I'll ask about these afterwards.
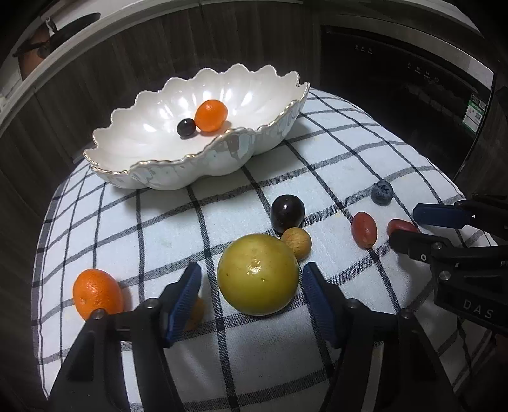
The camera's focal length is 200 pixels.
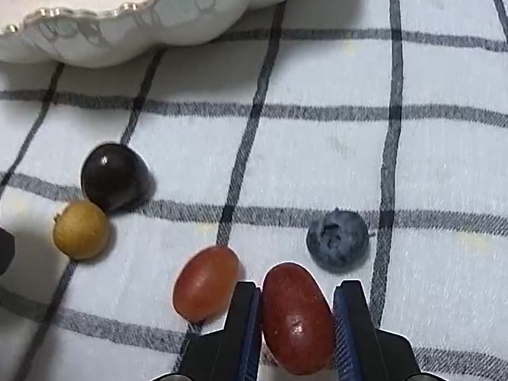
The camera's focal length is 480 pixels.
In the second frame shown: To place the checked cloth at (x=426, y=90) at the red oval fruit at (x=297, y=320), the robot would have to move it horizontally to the left in the image.
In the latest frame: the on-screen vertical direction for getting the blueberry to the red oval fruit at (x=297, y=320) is down
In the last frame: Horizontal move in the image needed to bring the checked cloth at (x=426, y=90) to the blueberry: left.
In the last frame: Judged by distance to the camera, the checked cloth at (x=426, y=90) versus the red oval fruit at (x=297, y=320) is farther.
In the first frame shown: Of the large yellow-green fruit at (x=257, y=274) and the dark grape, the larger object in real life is the large yellow-green fruit.
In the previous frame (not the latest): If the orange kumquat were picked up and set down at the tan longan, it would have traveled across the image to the right.
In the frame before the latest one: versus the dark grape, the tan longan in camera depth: closer
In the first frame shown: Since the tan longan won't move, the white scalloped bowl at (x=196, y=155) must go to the right in the image to meet it.
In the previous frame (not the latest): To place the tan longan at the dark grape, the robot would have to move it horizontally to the left in the image.
